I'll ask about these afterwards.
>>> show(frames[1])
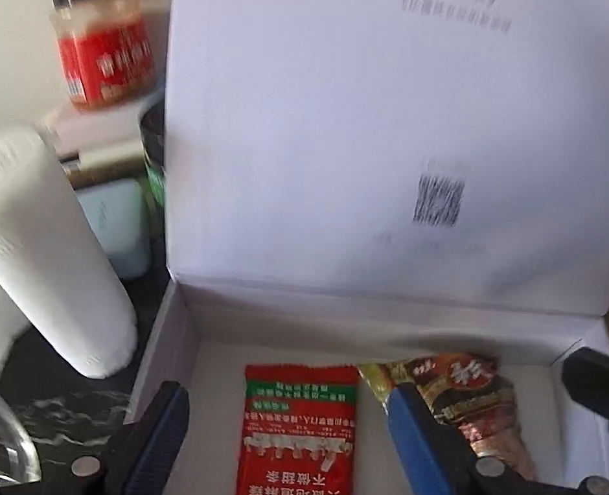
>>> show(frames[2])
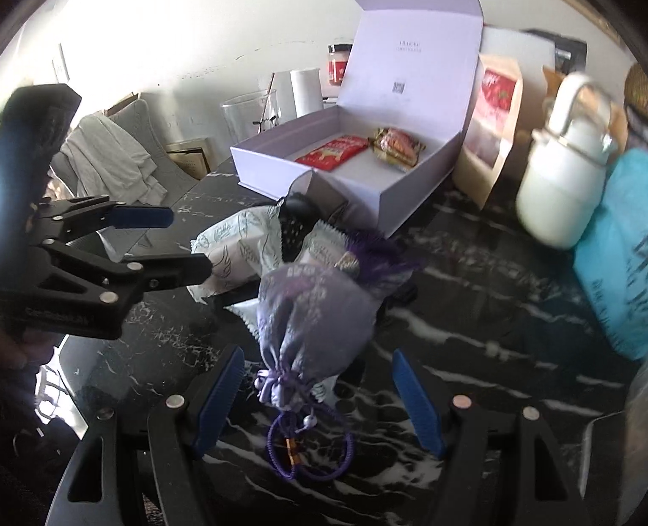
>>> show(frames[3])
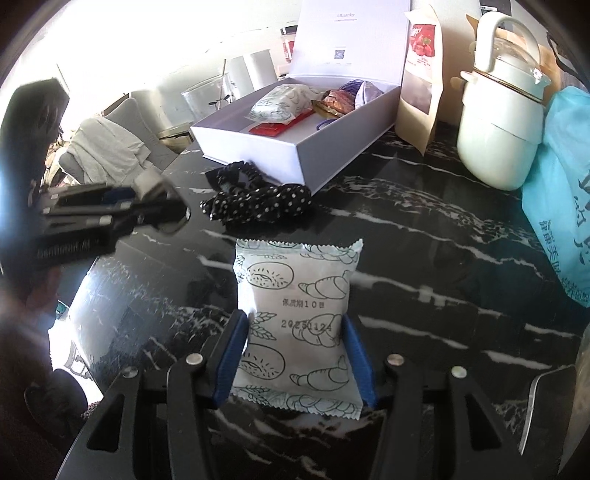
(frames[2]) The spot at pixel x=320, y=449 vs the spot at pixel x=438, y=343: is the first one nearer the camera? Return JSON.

{"estimate": true}

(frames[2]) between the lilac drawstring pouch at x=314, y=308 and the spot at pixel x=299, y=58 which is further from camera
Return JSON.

{"estimate": "spot at pixel x=299, y=58"}

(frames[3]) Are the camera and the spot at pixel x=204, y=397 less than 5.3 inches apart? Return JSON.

{"estimate": true}

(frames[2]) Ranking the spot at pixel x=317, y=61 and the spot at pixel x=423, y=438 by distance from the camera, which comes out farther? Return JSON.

{"estimate": "spot at pixel x=317, y=61"}

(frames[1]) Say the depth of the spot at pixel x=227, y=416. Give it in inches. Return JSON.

{"estimate_in": 7.0}

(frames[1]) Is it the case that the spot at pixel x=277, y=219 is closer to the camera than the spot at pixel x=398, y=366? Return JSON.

{"estimate": true}

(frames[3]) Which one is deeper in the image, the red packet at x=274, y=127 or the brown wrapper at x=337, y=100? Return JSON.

{"estimate": "red packet"}

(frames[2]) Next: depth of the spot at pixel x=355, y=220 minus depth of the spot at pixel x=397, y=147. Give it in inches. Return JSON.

{"estimate_in": -3.0}

